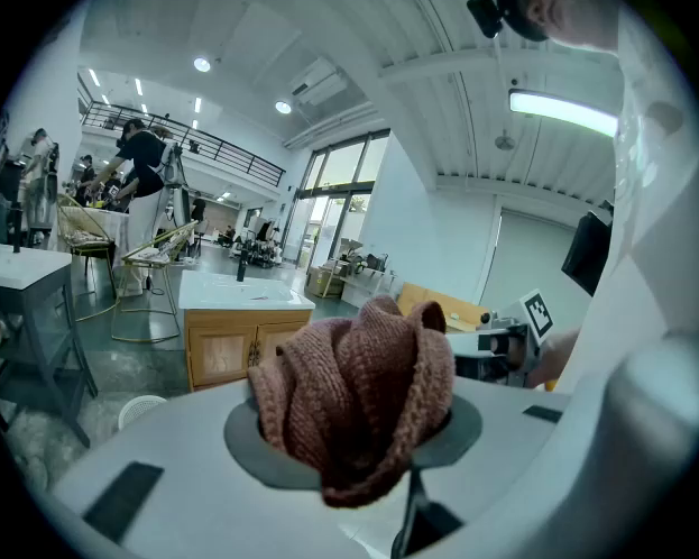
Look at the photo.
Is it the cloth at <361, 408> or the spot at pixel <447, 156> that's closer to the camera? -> the cloth at <361, 408>
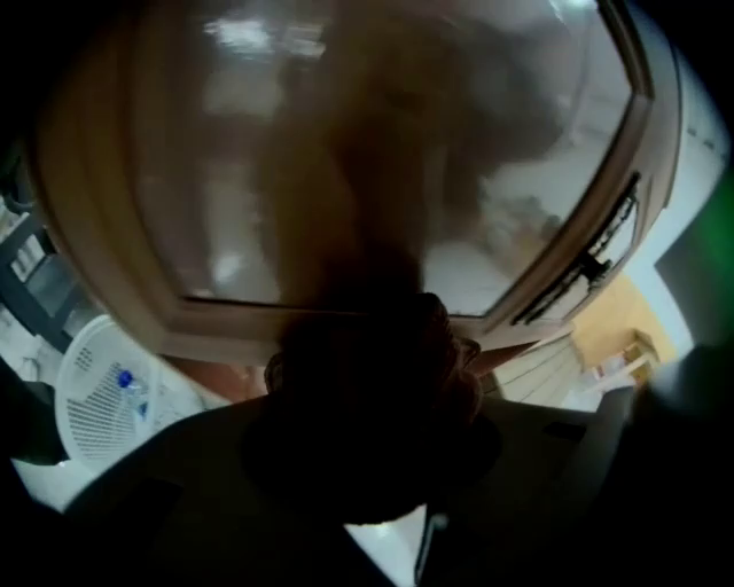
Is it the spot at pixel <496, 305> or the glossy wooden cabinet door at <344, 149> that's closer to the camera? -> the glossy wooden cabinet door at <344, 149>
